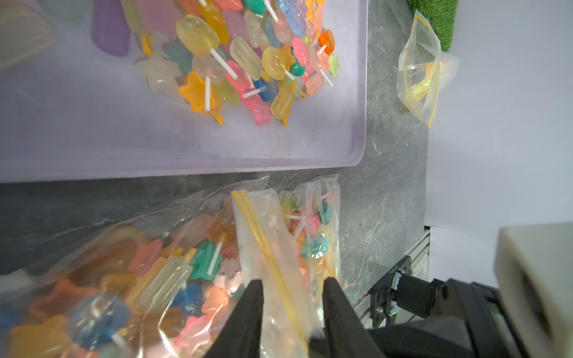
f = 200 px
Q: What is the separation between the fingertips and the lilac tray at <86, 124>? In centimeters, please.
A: About 12.5 centimetres
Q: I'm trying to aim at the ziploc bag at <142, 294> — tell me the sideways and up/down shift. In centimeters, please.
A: 7.7 centimetres to the left and 1.1 centimetres down
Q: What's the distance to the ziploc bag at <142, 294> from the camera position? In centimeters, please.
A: About 10.5 centimetres
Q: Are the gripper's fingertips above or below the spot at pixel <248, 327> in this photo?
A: Above
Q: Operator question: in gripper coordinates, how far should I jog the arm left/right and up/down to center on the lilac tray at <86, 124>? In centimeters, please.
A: 10.0 centimetres to the left and 6.5 centimetres up
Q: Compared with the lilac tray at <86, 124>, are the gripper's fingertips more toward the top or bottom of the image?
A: Bottom
